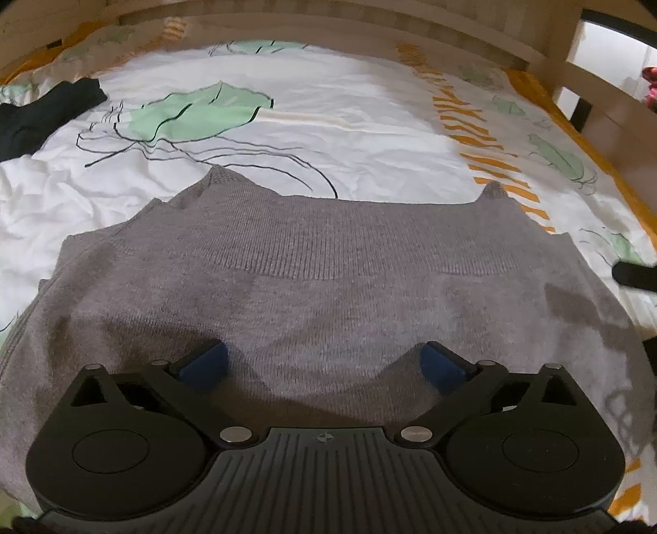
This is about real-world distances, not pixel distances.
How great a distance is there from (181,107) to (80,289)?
1.107 feet

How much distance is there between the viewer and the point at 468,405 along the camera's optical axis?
69 mm

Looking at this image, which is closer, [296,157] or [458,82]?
[296,157]

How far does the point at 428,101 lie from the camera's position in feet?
1.555

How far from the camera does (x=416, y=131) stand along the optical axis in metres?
0.376

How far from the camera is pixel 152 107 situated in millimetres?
360

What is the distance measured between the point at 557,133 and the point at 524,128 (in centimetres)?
15.3

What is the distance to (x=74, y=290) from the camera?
132 millimetres

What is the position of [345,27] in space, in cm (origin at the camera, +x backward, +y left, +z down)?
(-79.5, -7.4, -85.2)

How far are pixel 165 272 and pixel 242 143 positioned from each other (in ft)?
0.673

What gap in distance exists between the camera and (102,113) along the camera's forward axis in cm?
34.4

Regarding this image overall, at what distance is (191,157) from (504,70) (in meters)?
1.128

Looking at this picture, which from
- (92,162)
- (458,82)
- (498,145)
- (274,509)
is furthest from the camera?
(458,82)

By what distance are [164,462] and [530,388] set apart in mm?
95

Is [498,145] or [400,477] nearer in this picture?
[400,477]

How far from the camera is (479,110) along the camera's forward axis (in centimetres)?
47.5

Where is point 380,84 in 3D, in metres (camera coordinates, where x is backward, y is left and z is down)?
(-0.495, -0.109, -0.365)

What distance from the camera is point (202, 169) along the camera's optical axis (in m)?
0.258

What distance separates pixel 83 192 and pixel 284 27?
91.4 centimetres

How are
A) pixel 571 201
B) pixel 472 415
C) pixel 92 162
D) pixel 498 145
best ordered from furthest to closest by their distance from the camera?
pixel 498 145 > pixel 571 201 > pixel 92 162 > pixel 472 415

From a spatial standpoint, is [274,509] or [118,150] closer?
[274,509]

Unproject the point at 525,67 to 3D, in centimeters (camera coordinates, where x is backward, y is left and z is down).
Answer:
(-79.1, -79.3, -81.5)

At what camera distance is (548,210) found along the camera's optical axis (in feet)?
0.982
